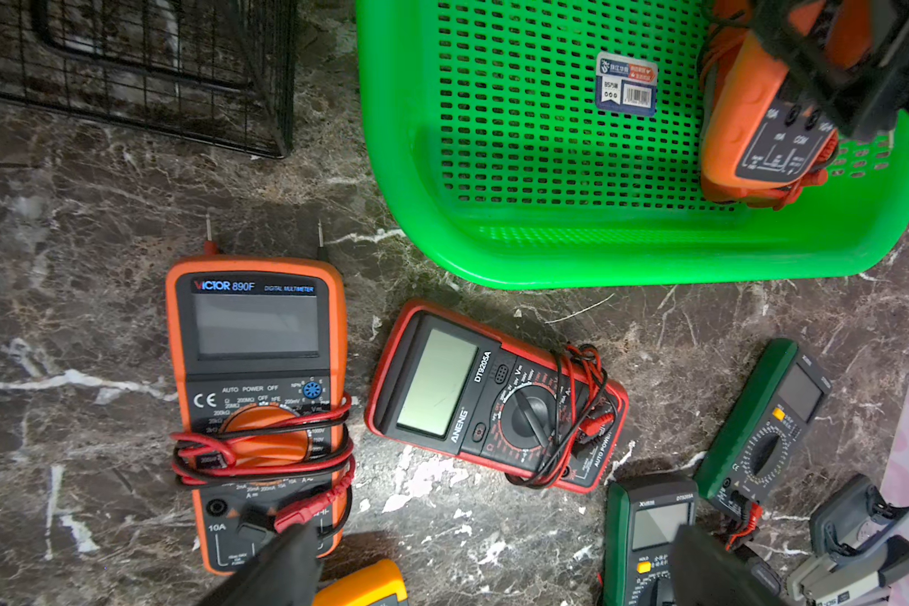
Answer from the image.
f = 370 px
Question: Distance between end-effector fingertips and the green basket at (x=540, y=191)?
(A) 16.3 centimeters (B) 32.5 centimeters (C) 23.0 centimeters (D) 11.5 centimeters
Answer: C

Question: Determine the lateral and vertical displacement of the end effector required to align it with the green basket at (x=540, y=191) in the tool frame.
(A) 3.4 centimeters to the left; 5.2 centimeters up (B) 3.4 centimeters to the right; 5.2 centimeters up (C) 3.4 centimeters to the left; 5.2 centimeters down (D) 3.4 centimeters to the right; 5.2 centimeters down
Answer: B

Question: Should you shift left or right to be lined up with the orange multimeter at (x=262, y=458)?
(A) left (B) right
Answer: A

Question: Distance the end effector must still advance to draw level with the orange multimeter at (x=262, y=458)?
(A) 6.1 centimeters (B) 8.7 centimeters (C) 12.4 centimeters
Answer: B

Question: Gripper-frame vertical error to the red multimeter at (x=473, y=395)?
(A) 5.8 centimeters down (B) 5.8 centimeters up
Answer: A

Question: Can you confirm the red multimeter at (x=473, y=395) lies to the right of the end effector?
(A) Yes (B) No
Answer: B

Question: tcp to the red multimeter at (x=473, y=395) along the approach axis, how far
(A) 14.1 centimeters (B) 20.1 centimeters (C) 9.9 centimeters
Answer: A

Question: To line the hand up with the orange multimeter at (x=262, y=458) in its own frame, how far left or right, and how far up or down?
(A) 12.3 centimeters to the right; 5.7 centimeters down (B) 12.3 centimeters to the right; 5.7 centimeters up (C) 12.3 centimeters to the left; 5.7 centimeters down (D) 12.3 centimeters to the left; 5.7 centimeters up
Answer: C

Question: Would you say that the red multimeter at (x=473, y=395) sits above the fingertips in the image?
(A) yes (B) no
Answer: A

